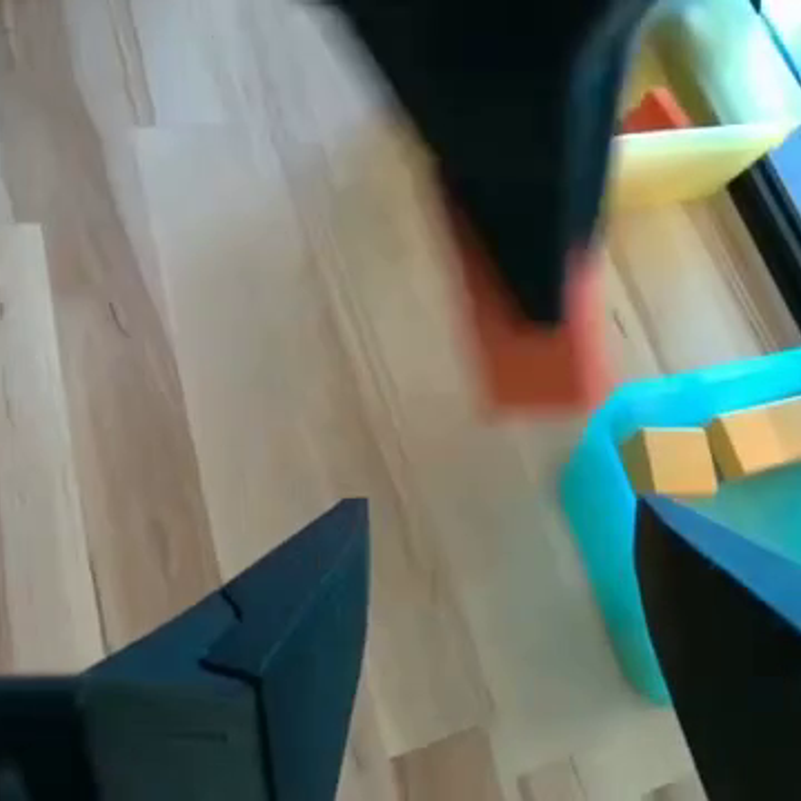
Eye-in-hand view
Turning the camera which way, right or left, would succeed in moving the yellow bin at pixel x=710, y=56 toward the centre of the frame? Right
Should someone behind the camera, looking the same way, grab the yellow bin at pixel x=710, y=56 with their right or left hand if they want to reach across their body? Left
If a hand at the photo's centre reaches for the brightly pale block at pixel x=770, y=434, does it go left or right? Right
